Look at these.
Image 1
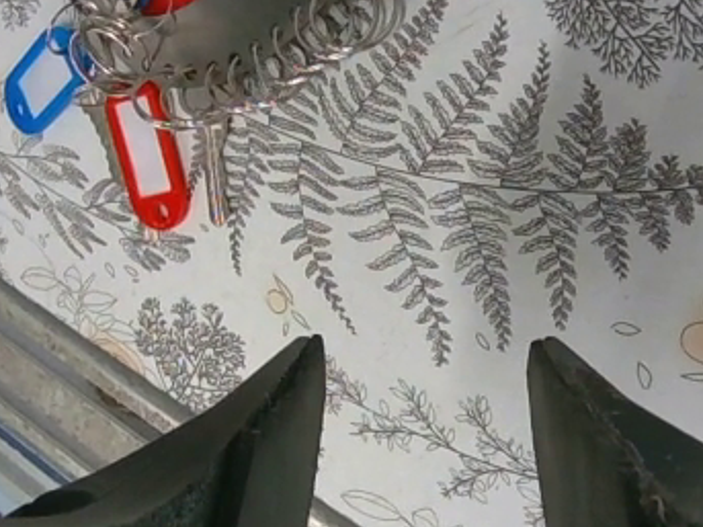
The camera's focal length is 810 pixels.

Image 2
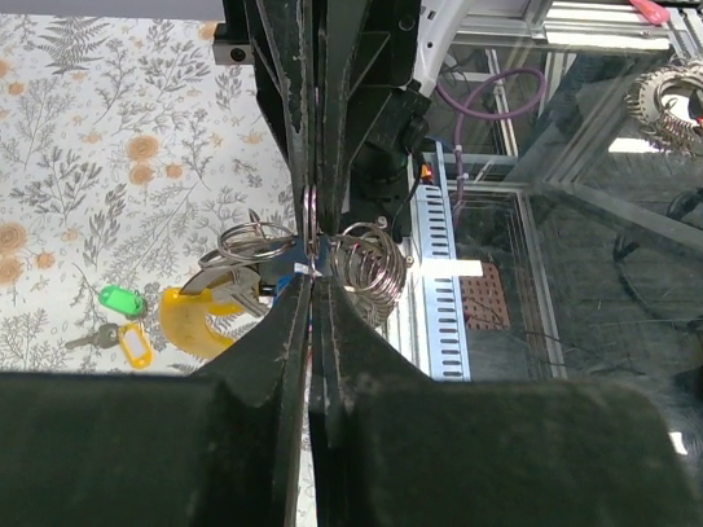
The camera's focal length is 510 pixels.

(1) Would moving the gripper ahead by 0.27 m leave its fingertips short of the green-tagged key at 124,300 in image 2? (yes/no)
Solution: No.
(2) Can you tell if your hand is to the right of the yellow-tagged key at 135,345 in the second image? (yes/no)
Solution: Yes.
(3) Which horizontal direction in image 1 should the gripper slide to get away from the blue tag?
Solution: right
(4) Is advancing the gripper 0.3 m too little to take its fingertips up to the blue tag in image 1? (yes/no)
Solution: No.
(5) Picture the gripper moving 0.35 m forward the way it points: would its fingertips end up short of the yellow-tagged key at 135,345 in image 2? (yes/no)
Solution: No.
